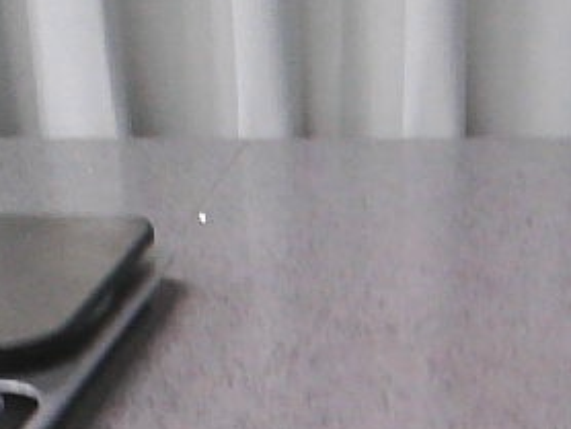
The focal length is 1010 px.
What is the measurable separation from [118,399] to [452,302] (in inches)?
6.51

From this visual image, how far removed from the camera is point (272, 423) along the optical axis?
1.218ft

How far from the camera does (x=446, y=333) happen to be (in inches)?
17.27

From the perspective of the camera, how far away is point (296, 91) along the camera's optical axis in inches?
31.49

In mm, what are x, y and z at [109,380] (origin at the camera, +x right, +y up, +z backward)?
(-70, -67, -411)

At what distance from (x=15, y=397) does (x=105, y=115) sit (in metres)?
0.48

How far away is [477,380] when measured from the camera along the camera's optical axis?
395mm

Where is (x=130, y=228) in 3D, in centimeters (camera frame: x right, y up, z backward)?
(-7.1, -0.7, -47.7)

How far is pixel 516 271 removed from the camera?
1.667 feet

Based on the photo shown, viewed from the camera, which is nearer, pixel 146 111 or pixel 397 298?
pixel 397 298

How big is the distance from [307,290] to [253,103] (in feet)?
1.08

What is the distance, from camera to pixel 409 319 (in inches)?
17.93

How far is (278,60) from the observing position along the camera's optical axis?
0.79 meters

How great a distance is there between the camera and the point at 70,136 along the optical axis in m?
0.83

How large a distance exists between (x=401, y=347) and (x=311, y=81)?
1.334ft

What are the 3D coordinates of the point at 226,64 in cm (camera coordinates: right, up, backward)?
(-4.5, 11.6, -80.2)

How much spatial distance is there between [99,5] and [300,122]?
0.17 metres

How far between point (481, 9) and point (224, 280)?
363mm

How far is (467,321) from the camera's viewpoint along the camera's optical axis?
452mm

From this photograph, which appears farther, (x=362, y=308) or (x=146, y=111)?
(x=146, y=111)
